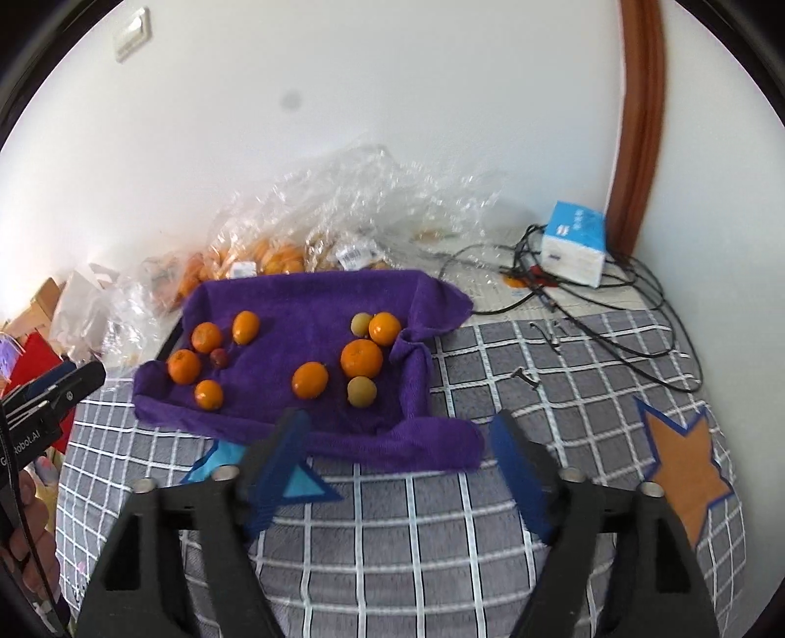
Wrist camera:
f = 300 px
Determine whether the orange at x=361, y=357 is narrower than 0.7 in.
no

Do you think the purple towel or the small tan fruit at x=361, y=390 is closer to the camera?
the small tan fruit

